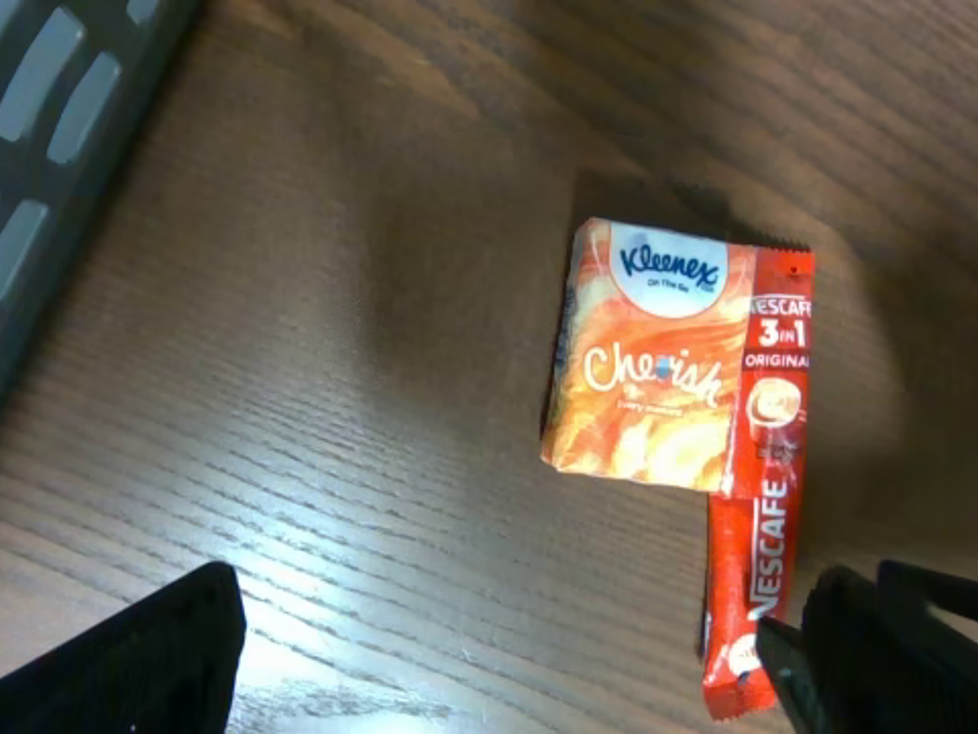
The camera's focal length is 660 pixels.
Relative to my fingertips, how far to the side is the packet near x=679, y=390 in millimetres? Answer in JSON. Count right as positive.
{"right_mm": 47}
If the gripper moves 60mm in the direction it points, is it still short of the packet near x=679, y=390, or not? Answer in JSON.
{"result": true}
